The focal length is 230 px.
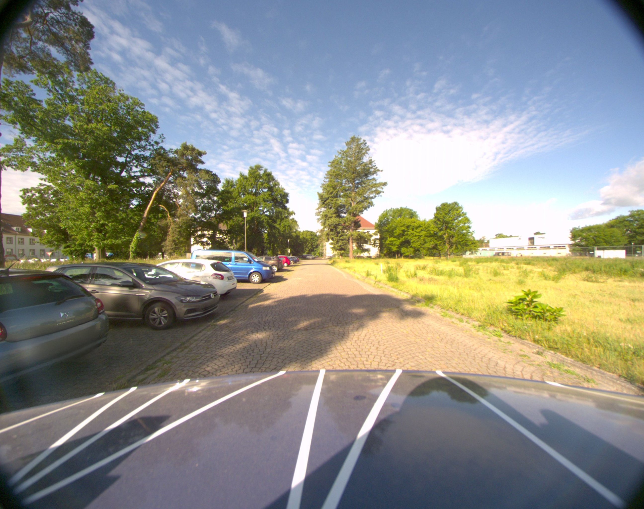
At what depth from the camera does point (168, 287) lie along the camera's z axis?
5671 mm

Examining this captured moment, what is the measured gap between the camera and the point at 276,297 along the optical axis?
9.17 metres

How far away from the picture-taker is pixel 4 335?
2.41m

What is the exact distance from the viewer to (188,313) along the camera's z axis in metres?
4.98

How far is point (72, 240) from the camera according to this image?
1899 inches

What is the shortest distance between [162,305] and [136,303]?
0.58 m

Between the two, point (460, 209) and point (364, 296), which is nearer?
point (364, 296)

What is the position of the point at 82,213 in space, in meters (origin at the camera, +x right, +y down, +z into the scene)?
(-33.03, -5.90, 31.03)

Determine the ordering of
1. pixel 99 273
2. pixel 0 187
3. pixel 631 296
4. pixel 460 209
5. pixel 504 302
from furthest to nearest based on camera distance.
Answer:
pixel 460 209
pixel 0 187
pixel 631 296
pixel 504 302
pixel 99 273

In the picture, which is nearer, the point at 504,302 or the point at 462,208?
the point at 504,302

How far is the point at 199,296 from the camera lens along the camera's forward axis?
5549mm

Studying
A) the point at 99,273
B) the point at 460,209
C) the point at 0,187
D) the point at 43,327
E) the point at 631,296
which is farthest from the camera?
the point at 460,209

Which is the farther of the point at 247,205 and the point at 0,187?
the point at 247,205

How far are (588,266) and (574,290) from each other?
8270 mm

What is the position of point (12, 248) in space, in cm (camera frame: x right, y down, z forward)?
(-9962, -282, 7254)

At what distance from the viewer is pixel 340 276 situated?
58.7ft

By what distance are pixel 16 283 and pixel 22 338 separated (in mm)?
1091

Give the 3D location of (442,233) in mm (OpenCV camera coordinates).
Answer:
(22272, -4423, 42142)

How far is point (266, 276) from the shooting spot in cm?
1311

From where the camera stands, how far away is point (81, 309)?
10.7ft

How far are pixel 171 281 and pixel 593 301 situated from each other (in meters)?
12.8

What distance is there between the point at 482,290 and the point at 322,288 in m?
6.96

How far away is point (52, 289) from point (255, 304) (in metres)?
5.27
